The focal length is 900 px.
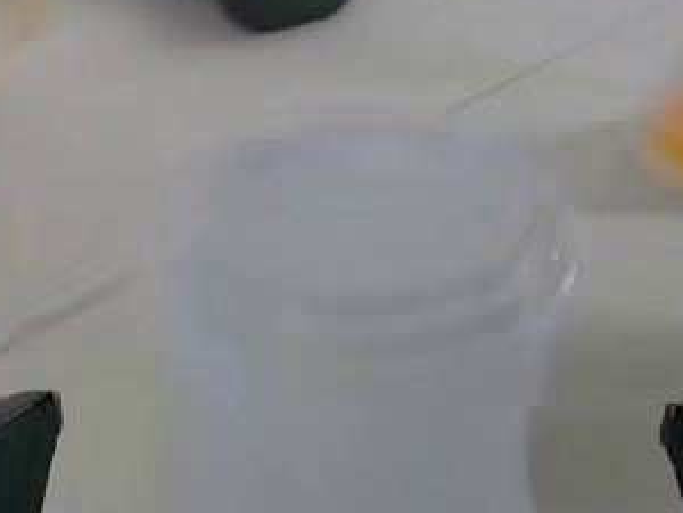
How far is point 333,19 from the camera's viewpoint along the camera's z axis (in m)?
0.575

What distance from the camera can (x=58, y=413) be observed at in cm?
10.3

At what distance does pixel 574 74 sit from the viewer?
49.0 cm

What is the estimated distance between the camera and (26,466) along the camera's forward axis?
0.288 ft

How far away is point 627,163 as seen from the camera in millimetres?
395

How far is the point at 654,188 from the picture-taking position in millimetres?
374
